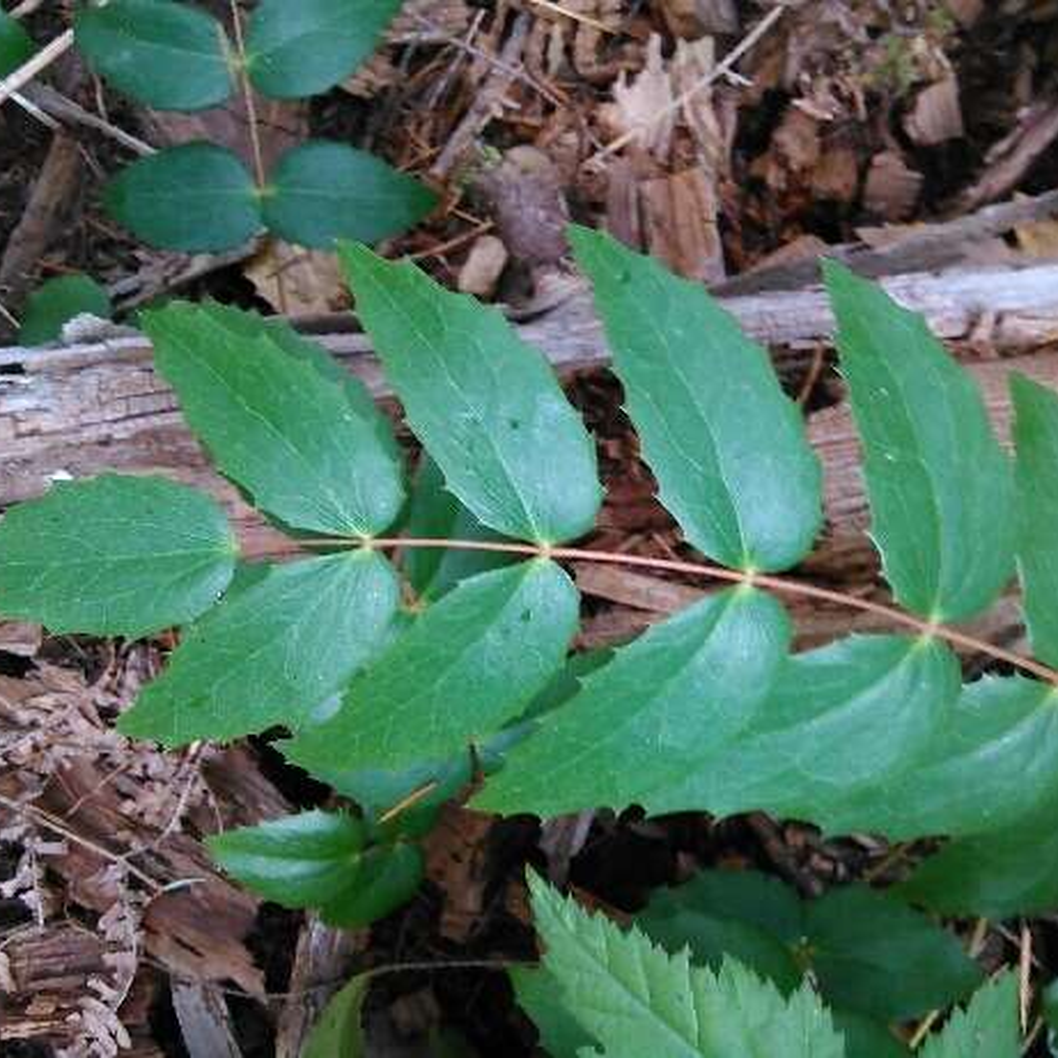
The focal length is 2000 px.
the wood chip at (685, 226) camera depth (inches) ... 17.4
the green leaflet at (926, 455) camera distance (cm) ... 32.2
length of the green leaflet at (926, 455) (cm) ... 6.0
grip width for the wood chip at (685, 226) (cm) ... 1.6
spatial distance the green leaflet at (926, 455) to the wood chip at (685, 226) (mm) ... 137
